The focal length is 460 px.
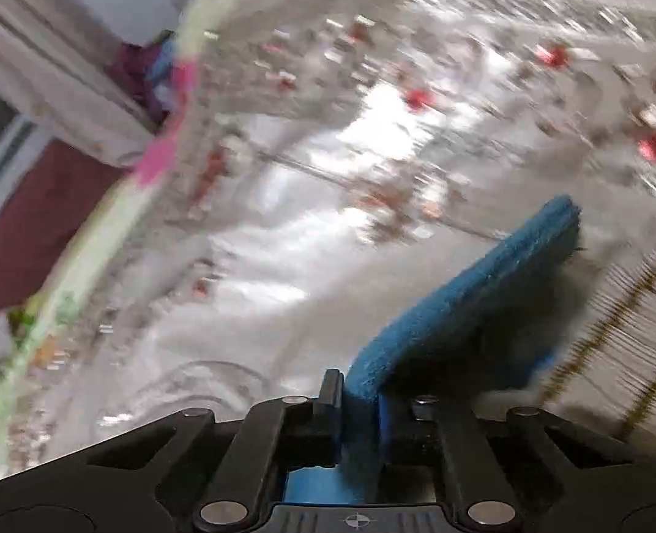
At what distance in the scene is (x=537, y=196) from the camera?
0.225 metres

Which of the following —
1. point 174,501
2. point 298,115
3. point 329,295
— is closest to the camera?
point 174,501

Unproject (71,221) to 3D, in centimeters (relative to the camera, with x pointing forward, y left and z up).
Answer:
(169.1, 106.9, 18.6)

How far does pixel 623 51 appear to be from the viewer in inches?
7.88

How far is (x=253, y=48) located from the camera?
19.86 inches

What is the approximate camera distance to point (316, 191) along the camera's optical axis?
0.351 m

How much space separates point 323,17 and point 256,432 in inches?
15.89

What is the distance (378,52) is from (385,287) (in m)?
0.189

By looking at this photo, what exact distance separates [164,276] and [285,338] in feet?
0.735

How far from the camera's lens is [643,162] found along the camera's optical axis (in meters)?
0.186

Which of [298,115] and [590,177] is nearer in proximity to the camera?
[590,177]

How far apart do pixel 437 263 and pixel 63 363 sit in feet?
1.981

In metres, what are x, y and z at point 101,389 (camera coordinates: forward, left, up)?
(0.450, 0.251, -0.134)

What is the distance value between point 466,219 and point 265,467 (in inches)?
8.43

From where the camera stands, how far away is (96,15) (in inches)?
64.45

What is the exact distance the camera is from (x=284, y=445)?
8.5 cm

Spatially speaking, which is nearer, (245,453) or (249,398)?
(245,453)

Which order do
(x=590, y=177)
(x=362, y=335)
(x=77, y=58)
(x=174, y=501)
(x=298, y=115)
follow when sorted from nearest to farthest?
(x=174, y=501) < (x=590, y=177) < (x=362, y=335) < (x=298, y=115) < (x=77, y=58)

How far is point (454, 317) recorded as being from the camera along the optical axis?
0.124 metres

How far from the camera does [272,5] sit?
475 mm

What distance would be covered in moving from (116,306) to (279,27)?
1.271 ft

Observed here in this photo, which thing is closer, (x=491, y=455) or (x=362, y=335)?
(x=491, y=455)

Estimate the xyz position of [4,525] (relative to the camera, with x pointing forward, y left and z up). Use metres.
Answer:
(0.045, 0.047, -0.036)
